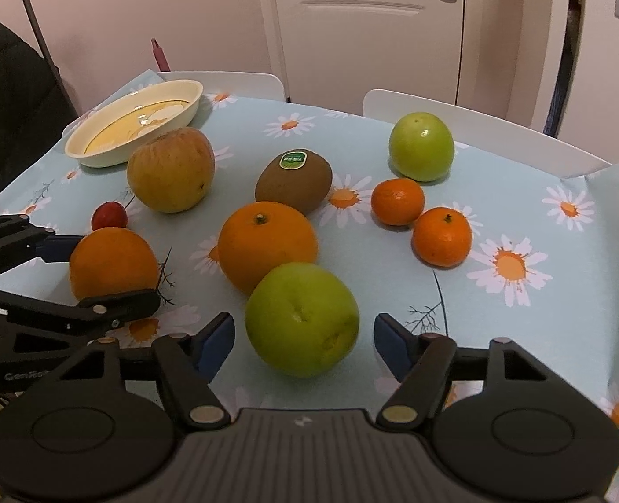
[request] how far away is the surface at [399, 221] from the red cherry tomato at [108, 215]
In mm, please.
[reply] 223
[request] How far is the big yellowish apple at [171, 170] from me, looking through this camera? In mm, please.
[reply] 215
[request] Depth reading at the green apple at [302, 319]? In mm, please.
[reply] 131
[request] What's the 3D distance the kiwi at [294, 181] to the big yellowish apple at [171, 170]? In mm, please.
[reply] 90
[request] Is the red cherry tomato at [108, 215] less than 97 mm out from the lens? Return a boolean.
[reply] False
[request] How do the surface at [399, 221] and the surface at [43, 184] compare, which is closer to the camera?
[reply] surface at [399, 221]
